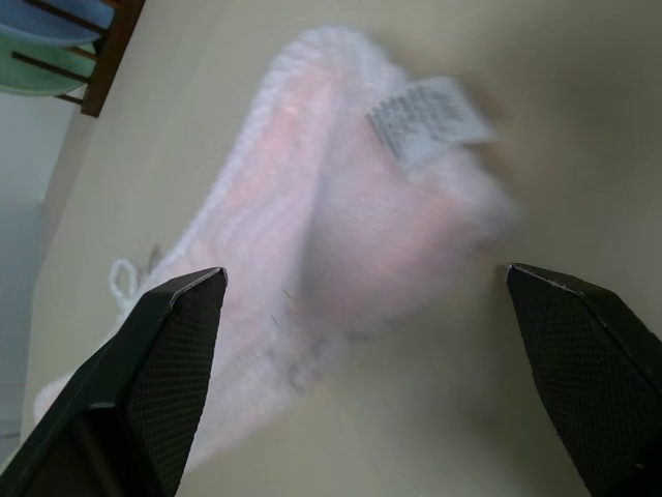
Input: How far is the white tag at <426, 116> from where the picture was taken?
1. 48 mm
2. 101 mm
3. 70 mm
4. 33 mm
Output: 2
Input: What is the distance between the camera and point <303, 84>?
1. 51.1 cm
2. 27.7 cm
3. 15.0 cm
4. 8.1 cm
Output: 3
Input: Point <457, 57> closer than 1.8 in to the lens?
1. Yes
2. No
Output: 2
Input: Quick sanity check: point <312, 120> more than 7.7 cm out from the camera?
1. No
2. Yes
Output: 2
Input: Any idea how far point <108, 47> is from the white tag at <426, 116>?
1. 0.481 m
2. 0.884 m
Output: 1
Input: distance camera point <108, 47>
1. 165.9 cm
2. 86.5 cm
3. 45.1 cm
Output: 3
